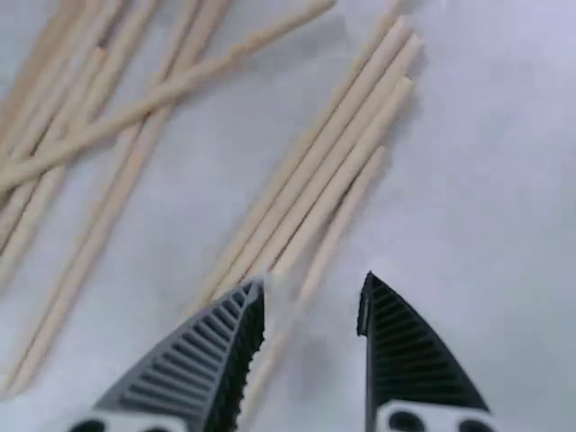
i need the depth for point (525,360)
142 millimeters
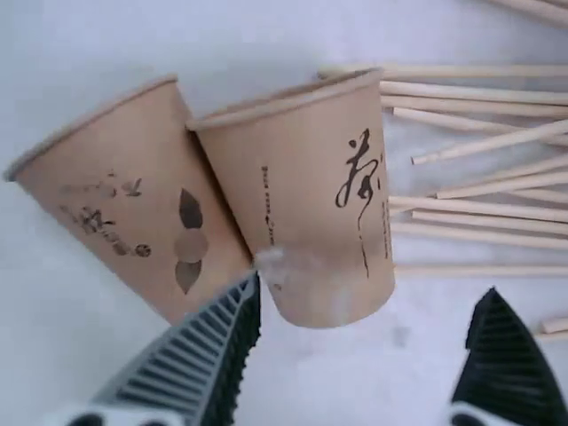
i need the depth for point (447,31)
181 millimeters
